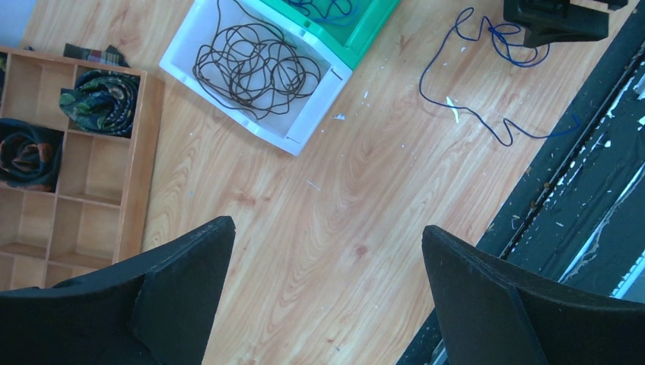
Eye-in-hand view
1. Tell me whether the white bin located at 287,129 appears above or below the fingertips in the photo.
above
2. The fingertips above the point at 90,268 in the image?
yes
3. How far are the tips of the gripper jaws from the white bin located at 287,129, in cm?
28.7 centimetres
